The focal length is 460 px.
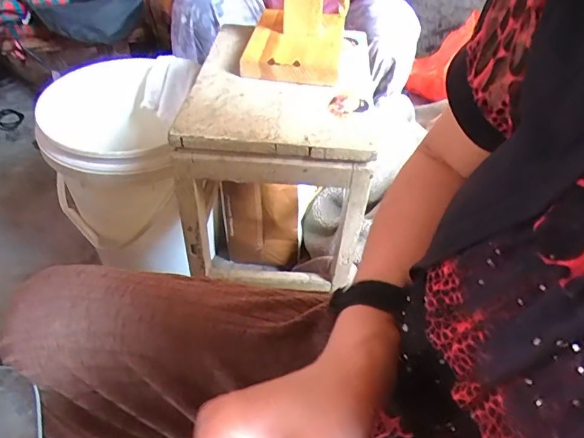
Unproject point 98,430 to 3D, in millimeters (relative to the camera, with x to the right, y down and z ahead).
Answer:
(-153, 168, 365)

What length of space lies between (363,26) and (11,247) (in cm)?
84.3

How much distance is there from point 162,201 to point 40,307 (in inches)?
17.36

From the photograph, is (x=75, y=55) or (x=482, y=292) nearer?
(x=482, y=292)

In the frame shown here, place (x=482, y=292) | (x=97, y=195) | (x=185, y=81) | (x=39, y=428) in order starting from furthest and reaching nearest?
(x=185, y=81), (x=97, y=195), (x=39, y=428), (x=482, y=292)

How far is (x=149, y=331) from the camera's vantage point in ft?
1.10

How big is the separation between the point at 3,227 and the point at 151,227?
0.45 m

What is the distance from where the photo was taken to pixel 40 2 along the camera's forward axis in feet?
2.91

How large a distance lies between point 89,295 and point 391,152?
672mm

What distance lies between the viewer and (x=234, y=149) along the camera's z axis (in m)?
0.55

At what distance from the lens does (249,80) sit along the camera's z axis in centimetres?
65.1

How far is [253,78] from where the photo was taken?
2.150 ft

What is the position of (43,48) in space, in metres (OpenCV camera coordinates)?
(-0.522, -0.359, 0.966)

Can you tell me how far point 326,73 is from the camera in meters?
0.66

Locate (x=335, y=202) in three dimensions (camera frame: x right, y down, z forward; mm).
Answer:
(89, -32, 929)

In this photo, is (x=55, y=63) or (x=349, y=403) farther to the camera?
(x=55, y=63)

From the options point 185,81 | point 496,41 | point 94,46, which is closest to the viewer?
point 496,41

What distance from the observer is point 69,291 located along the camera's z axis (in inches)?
13.00

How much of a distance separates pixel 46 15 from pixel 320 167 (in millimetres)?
719

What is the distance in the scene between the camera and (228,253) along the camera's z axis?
38.62 inches

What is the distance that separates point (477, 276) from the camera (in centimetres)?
21.5

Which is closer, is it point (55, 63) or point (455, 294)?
point (455, 294)

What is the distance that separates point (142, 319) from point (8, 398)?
0.10 meters
